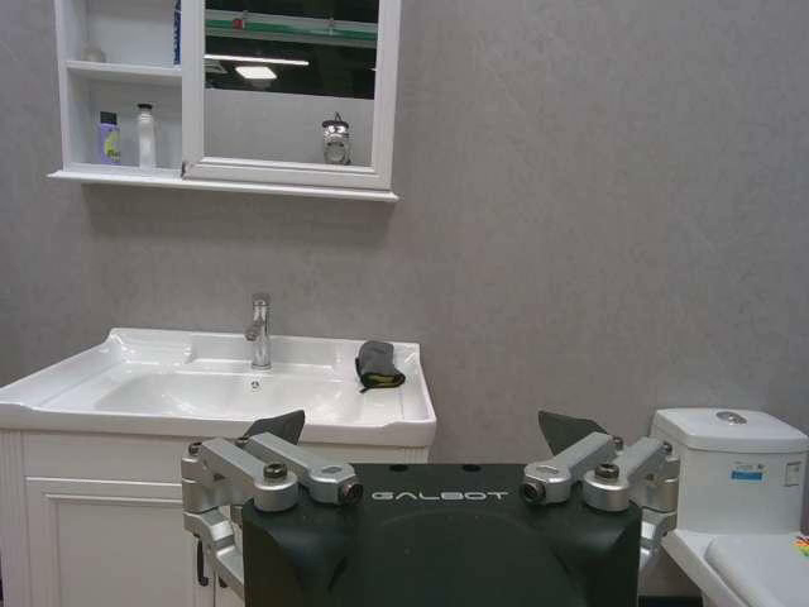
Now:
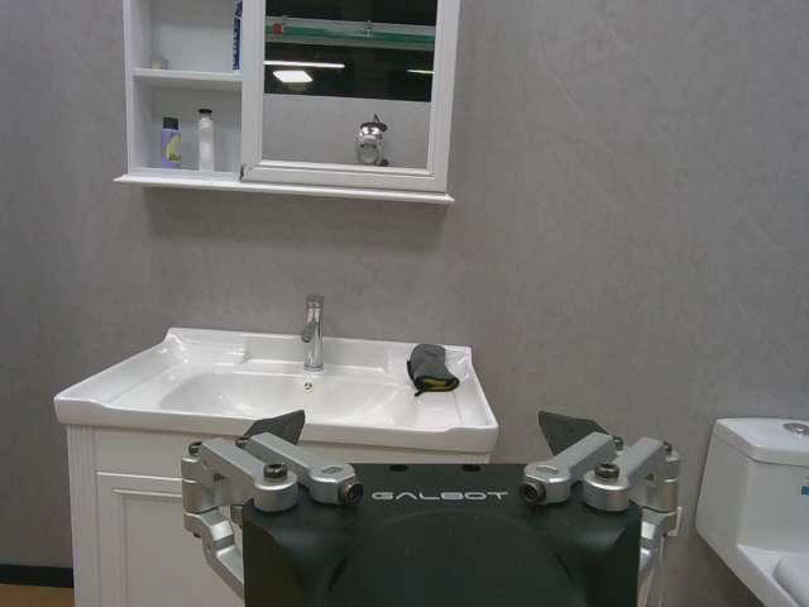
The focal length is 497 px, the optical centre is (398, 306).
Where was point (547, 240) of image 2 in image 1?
[493, 238]
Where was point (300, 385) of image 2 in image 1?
[246, 384]
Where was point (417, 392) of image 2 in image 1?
[363, 389]
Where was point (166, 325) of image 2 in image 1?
[107, 325]
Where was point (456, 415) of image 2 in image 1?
[399, 410]
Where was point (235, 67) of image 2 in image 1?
[176, 62]
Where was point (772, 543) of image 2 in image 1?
[705, 526]
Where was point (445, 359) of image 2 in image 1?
[393, 356]
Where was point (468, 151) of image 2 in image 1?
[413, 149]
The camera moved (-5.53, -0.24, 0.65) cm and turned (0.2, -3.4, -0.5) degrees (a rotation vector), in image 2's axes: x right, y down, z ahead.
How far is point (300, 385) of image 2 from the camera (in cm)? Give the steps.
In image 1: (246, 384)
Lens distortion: small
Corrected for the turn = (246, 384) rotated by (-0.2, 3.4, 0.5) degrees = (277, 383)
Parallax in x = 277 − 300 = -23 px
Pixels from centre = 277 − 398 = -121 px
Depth = (focal length × move right − pixels from centre × move ahead) ÷ parallax = (497 × (-5.53) − (-121) × 0.65) ÷ (-23) = (-2748.41 − (-78.65)) ÷ (-23) = -2669.76 ÷ (-23) = 116.1 cm
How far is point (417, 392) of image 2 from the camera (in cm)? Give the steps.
In image 1: (363, 389)
Lens distortion: small
Corrected for the turn = (363, 389) rotated by (-0.2, 3.4, 0.5) degrees = (392, 390)
Parallax in x = 392 − 417 = -25 px
Pixels from centre = 392 − 398 = -6 px
Depth = (focal length × move right − pixels from centre × move ahead) ÷ parallax = (497 × (-5.53) − (-6) × 0.65) ÷ (-25) = (-2748.41 − (-3.9)) ÷ (-25) = -2744.51 ÷ (-25) = 109.8 cm
